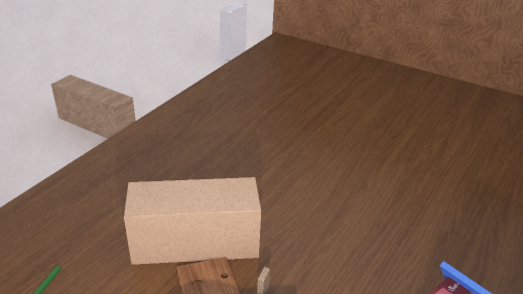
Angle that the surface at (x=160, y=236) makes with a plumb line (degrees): 0 degrees
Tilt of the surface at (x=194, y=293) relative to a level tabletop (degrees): 1 degree
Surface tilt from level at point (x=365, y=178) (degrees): 0 degrees
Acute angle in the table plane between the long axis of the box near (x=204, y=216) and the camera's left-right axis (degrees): 7 degrees
